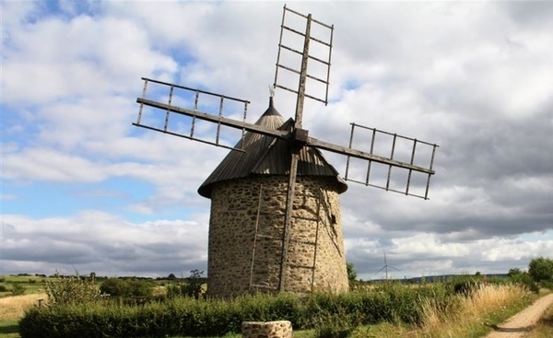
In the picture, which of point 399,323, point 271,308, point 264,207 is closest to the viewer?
point 399,323

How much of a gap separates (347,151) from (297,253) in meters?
3.80

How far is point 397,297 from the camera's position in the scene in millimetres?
14523

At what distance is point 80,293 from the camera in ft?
56.9

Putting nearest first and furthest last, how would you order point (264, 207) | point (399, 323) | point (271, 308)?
point (399, 323), point (271, 308), point (264, 207)

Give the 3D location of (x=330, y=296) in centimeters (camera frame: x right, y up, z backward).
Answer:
(143, -337, -1447)

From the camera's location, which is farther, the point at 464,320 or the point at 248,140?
the point at 248,140

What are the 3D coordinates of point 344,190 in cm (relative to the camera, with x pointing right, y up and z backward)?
(240, -75, -1938)

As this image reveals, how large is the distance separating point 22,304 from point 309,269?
16.6m

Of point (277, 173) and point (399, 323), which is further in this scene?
point (277, 173)

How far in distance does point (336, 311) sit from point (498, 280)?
1272cm

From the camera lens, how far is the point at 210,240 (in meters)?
18.4

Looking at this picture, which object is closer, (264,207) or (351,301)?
(351,301)

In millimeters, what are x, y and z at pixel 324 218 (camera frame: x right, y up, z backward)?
(1571, -1616, -17734)

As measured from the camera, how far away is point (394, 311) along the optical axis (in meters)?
14.2

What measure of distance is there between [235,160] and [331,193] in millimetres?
3402

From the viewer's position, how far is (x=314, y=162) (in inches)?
700

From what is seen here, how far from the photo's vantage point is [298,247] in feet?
55.4

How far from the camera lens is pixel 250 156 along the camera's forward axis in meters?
18.1

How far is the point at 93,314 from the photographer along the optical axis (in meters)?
14.6

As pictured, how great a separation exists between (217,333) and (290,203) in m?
4.55

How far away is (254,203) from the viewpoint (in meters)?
17.0

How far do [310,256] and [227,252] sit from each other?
266cm
